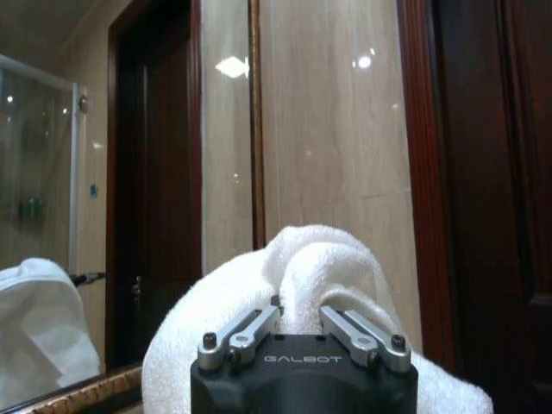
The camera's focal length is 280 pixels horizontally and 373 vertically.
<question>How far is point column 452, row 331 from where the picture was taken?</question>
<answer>Roughly 0.572 m.</answer>
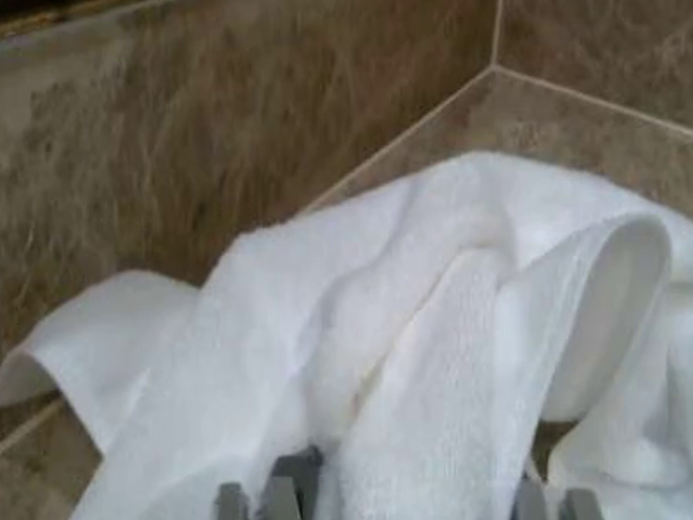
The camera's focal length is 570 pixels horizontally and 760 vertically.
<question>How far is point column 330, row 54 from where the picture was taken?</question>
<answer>Roughly 0.355 m.</answer>
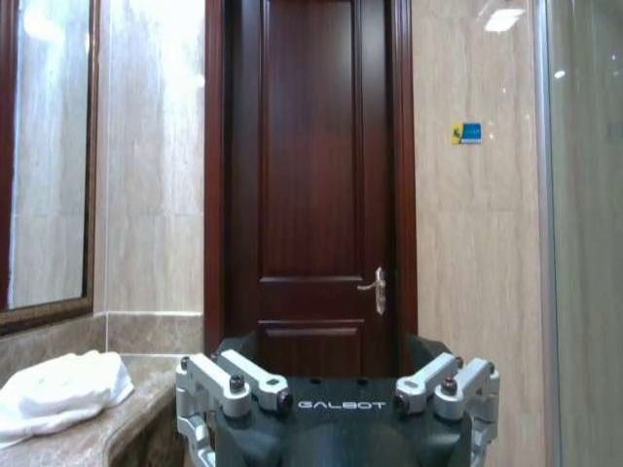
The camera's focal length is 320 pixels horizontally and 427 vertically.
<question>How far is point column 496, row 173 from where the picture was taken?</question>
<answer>Roughly 1.255 m.</answer>
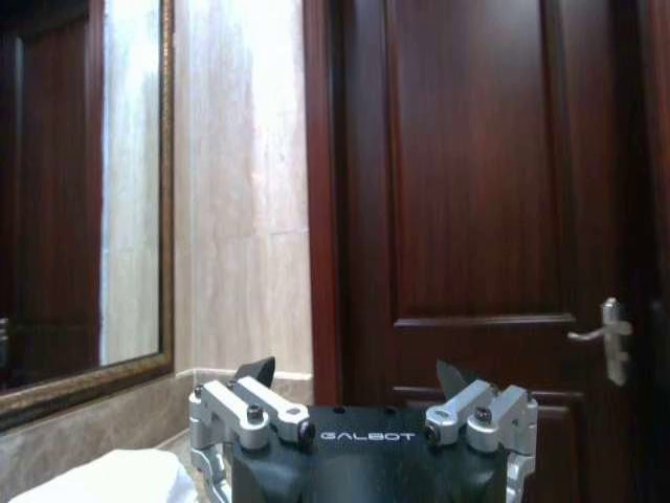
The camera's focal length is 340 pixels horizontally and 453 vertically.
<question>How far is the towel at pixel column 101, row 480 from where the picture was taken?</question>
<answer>Roughly 0.529 m.</answer>
